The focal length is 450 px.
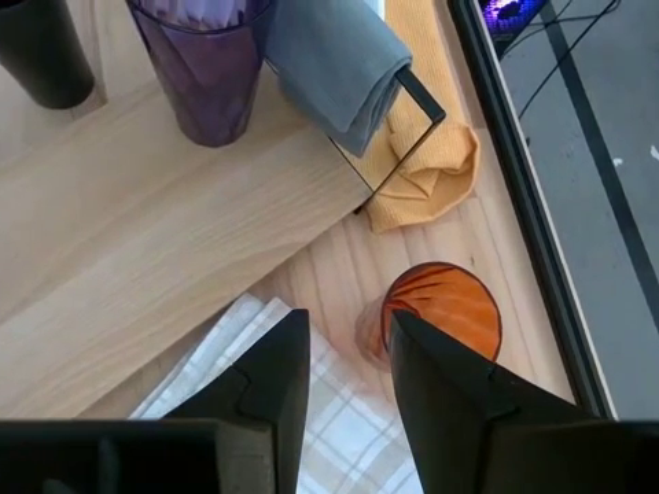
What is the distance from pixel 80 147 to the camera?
14.04 inches

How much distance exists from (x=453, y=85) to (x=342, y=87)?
23.8cm

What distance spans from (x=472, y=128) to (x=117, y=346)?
41.0 cm

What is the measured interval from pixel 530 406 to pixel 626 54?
6.988 ft

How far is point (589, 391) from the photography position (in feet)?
1.408

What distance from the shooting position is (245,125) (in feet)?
1.233

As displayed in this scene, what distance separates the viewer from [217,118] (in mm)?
328

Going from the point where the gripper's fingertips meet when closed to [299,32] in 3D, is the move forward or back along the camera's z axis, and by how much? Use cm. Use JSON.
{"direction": "forward", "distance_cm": 18.0}

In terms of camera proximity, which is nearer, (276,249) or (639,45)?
(276,249)

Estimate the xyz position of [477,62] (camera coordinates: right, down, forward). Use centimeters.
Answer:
(16.5, -20.6, 50.3)

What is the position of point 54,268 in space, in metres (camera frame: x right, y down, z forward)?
(-0.210, 0.016, 0.331)

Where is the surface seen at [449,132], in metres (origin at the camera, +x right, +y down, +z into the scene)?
(0.117, -0.112, 0.440)

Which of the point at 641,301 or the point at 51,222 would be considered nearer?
the point at 51,222

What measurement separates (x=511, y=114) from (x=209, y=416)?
1.680ft

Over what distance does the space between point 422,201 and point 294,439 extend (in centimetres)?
38.9

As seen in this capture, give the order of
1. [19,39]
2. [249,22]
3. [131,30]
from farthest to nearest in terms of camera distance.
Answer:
[131,30]
[19,39]
[249,22]

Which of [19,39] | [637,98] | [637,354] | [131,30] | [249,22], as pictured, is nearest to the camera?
[249,22]

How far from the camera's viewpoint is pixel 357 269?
16.78 inches

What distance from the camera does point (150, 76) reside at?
0.430 meters

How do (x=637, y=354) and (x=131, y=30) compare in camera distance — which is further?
(x=637, y=354)

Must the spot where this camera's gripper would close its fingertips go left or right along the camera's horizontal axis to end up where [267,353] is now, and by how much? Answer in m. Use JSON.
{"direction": "left", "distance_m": 0.018}

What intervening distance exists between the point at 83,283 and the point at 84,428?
34.3 centimetres

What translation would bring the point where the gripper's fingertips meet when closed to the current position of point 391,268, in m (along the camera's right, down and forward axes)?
(0.053, 0.001, 0.325)

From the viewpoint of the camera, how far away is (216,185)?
0.373 meters

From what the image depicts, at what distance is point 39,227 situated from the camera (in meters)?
0.335

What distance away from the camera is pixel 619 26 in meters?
1.747

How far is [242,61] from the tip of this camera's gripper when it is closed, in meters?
0.218
